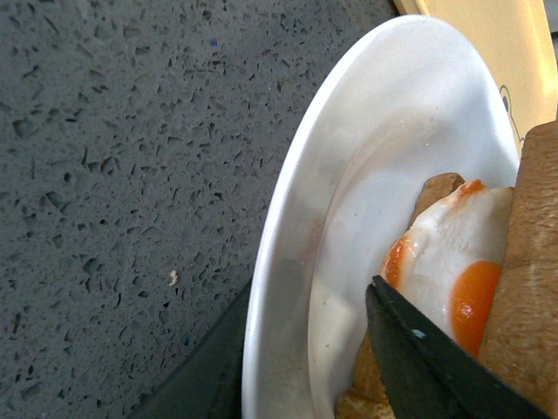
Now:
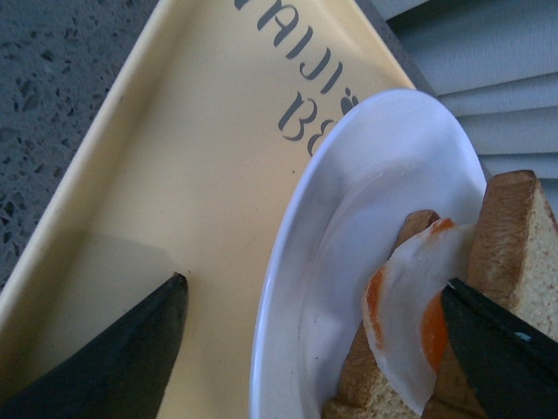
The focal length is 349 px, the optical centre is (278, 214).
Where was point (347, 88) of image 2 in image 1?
out of view
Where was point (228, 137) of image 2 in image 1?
out of view
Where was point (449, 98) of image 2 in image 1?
out of view
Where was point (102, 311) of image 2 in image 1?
out of view
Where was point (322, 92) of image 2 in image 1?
out of view
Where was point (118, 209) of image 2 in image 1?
out of view
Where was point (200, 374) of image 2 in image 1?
out of view
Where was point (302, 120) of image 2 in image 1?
out of view
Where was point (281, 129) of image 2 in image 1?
out of view
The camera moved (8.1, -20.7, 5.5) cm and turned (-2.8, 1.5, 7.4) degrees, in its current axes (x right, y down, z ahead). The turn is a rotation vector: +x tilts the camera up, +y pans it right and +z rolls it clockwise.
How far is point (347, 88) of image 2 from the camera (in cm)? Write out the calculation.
In image 1: out of view, so can't triangulate
Depth by eye ≈ 17.3 cm
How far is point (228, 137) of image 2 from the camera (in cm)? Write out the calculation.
In image 1: out of view, so can't triangulate
Depth by eye ≈ 12.3 cm
